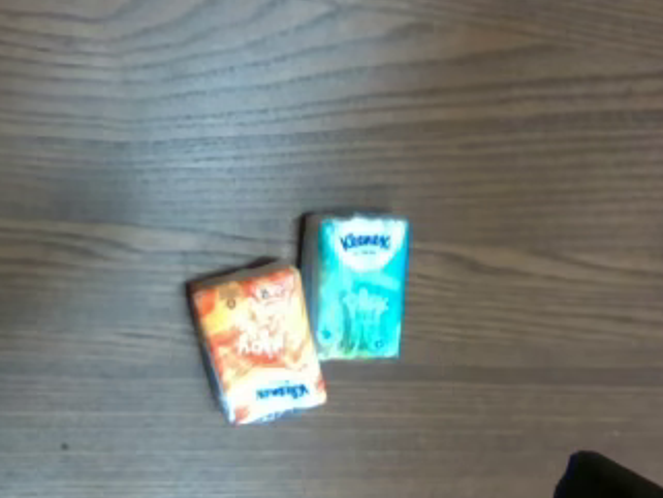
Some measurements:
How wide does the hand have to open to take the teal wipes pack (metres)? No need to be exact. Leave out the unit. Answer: 0.05
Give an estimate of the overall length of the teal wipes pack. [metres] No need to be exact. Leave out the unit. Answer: 0.07
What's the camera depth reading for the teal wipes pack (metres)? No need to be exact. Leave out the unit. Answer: 0.34
